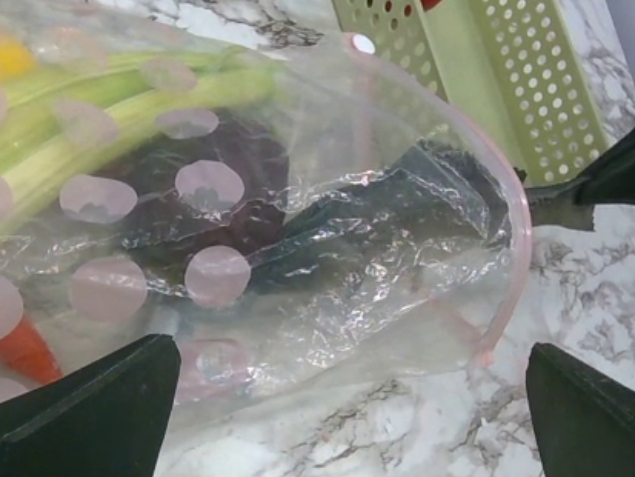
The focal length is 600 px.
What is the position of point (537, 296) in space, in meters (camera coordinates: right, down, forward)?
(0.197, 0.051, 0.523)

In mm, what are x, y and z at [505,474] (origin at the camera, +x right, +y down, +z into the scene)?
(139, 175, 425)

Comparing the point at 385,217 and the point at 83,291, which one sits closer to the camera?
the point at 83,291

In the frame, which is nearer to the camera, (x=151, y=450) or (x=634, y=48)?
(x=151, y=450)

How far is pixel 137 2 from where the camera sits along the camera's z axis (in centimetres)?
38.9

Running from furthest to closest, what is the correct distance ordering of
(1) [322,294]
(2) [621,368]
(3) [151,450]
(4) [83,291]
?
(2) [621,368]
(1) [322,294]
(4) [83,291]
(3) [151,450]

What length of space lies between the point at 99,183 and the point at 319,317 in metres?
0.102

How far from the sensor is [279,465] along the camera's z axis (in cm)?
33.1

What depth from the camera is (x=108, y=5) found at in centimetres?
37.5

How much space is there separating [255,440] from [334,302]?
11.3 centimetres

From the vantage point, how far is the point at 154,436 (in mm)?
136

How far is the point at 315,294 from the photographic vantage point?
261 mm

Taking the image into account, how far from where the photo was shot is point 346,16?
48.1 centimetres

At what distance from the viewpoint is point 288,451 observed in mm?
337

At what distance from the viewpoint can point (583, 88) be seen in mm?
529

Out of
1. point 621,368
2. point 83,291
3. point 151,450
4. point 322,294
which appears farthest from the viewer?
point 621,368

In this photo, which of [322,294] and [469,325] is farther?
[469,325]

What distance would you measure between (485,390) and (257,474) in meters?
0.202

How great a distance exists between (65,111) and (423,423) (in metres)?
0.288

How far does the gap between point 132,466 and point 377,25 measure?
395mm

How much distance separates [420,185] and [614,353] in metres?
0.399

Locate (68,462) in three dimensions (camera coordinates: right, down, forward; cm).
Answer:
(-4.0, 3.6, 9.9)

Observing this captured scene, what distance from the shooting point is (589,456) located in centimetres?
9.8
